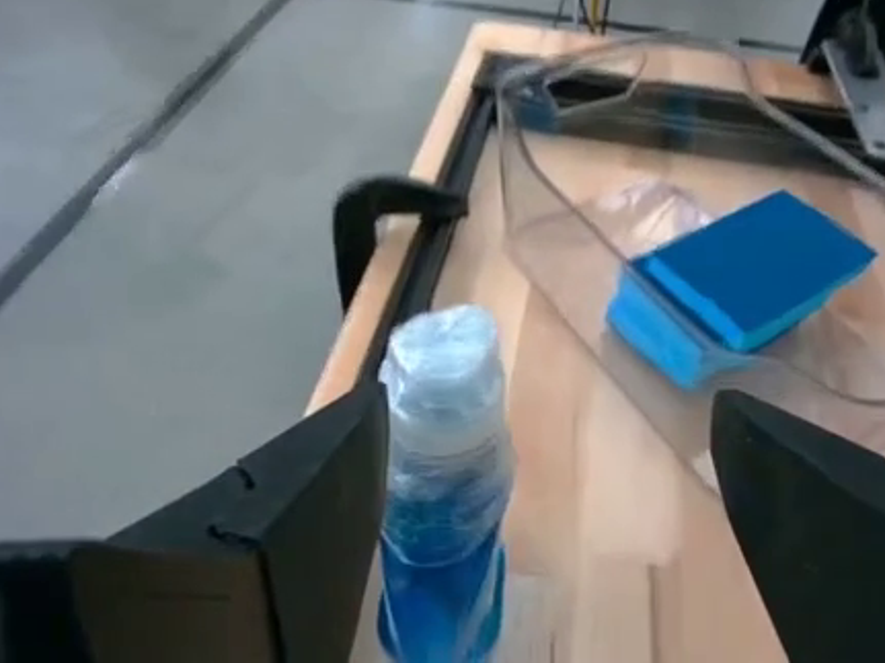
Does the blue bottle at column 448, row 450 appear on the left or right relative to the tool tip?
Left, as far as I can tell.
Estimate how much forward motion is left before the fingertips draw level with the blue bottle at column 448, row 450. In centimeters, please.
The blue bottle at column 448, row 450 is 3.9 cm ahead.
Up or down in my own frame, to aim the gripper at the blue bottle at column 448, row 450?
Move the gripper down.
